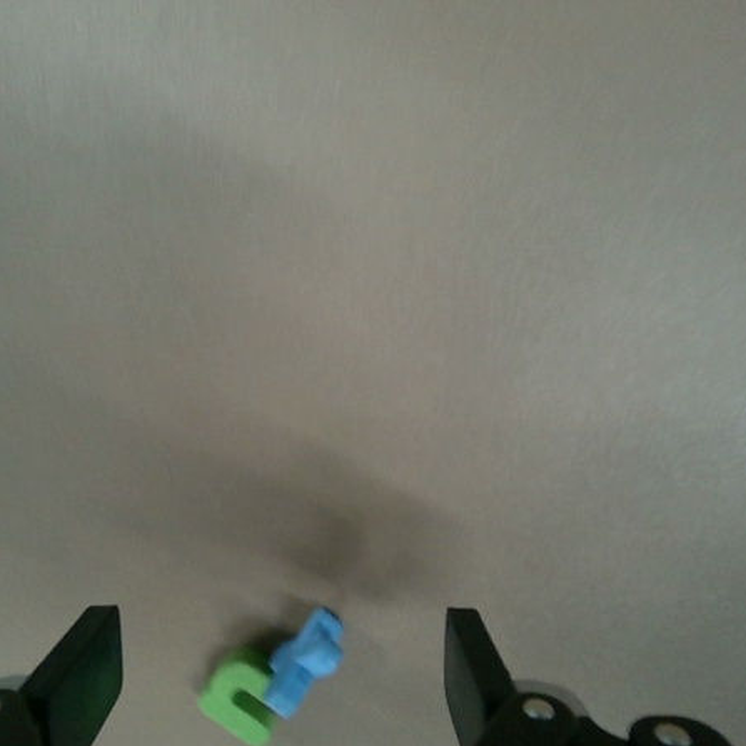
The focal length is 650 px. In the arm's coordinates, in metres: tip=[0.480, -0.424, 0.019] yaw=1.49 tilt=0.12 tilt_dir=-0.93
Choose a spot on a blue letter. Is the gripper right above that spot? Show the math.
Blue letter: at (307, 660)
Where the gripper would land: (294, 608)
Offset right in the image ≈ 0.006 m
Offset up in the image ≈ -0.009 m
Image right, in the arm's axes = (cos(yaw), sin(yaw)) = (cos(1.49), sin(1.49)) = (0.081, 0.997)
Image up, in the arm's axes = (-sin(yaw), cos(yaw)) = (-0.997, 0.081)
Move = offset right × image right + offset up × image up = 0.006 × (0.081, 0.997) + (-0.009) × (-0.997, 0.081) = (0.009, 0.005) m
New position = tip + move = (0.480, -0.424) + (0.009, 0.005) = (0.489, -0.419) m
Length of the move = √(0.009² + 0.005²) = 0.010 m
Lined up (within 0.02 m)? 0.010 < 0.02, so yes
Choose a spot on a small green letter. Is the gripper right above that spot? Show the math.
Small green letter: at (234, 700)
Where the gripper would land: (294, 608)
Offset right in the image ≈ -0.018 m
Offset up in the image ≈ -0.028 m
Image right, in the arm's axes = (cos(yaw), sin(yaw)) = (cos(1.49), sin(1.49)) = (0.081, 0.997)
Image up, in the arm's axes = (-sin(yaw), cos(yaw)) = (-0.997, 0.081)
Move = offset right × image right + offset up × image up = -0.018 × (0.081, 0.997) + (-0.028) × (-0.997, 0.081) = (0.026, -0.020) m
New position = tip + move = (0.480, -0.424) + (0.026, -0.020) = (0.506, -0.444) m
Length of the move = √(0.026² + (-0.020)²) = 0.033 m
Lined up (within 0.02 m)? 0.033 ≥ 0.02, so no
